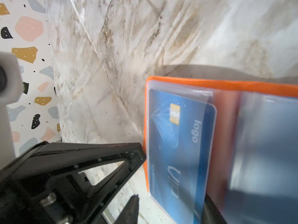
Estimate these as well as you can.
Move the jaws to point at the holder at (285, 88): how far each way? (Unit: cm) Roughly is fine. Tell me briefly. I'd say 5 cm right and 7 cm up.
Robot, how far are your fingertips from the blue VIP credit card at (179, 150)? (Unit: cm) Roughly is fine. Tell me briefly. 3 cm away.
